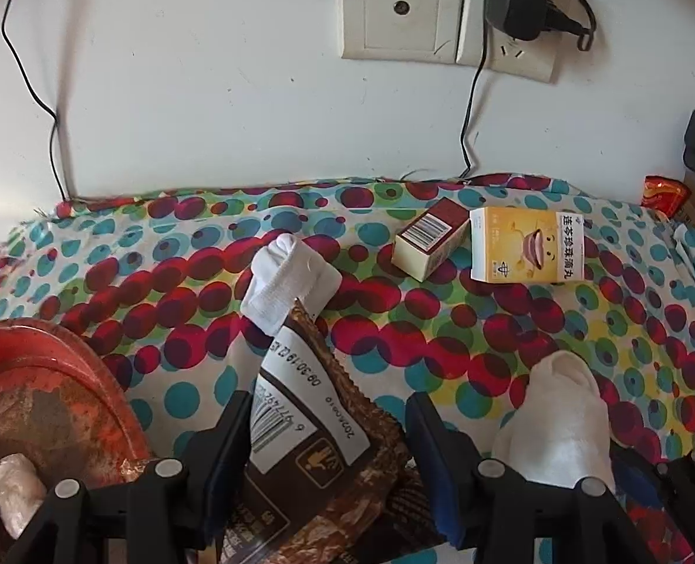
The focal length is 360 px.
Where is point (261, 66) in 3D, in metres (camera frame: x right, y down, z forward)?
(-0.063, -0.166, 0.235)

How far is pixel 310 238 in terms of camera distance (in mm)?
281

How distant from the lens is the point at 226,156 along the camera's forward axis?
0.299m

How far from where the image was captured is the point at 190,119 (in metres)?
0.264

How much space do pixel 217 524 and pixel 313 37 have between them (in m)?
0.281

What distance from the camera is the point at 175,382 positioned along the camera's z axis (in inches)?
8.22

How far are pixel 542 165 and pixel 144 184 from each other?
0.400 m

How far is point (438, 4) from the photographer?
0.192m

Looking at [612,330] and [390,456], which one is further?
[612,330]

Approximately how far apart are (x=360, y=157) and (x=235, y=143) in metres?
0.112

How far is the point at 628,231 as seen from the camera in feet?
0.999

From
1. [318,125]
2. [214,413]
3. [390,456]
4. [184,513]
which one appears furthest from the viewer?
[318,125]

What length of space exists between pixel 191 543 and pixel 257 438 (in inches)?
1.50

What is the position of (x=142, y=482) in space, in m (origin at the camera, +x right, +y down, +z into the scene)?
(-0.044, 0.043, 0.059)

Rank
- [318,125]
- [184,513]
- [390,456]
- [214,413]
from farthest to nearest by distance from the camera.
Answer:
[318,125] → [214,413] → [390,456] → [184,513]

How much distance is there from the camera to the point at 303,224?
288mm

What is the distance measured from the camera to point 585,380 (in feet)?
0.489

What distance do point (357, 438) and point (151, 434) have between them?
0.165m

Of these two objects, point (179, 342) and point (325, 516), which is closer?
point (325, 516)

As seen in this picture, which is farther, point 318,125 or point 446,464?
point 318,125

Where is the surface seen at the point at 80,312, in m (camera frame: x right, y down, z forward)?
(-0.220, 0.022, 0.238)

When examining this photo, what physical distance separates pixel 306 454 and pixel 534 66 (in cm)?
30.8

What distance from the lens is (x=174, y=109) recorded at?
25.3cm
